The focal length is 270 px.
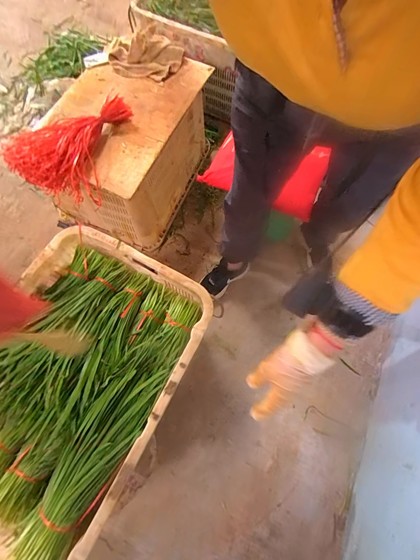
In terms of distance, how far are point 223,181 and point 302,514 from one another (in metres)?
1.052

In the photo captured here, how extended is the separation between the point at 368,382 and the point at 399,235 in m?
0.848

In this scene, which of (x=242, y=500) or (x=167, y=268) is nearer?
(x=167, y=268)

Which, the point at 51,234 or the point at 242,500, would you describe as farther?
the point at 51,234

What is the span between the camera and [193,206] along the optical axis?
1.161 m

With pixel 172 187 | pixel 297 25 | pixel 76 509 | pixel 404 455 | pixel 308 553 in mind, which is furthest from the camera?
pixel 172 187

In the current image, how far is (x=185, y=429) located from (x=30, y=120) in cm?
171.2

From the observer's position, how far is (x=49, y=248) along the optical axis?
699 mm

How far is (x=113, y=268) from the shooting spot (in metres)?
0.766

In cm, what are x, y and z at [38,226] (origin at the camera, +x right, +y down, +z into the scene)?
(-76.4, -23.7, 118.5)

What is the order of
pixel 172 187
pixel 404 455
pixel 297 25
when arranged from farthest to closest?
pixel 172 187, pixel 404 455, pixel 297 25

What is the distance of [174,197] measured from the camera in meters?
1.115

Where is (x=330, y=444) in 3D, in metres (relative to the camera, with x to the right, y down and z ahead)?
(0.388, 0.529, 0.853)

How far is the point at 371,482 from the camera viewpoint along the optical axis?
0.751 m

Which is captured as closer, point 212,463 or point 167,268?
point 167,268

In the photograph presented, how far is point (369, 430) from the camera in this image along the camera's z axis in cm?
83.9

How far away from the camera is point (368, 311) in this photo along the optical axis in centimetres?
29.7

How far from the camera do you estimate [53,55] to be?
123.7 cm

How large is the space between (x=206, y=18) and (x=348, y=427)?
5.462 ft

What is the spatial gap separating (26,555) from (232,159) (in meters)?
1.053

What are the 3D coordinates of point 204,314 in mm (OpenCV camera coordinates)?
(-14, 82, 639)

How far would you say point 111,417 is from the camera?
0.569 m

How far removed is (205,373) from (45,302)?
21.18 inches
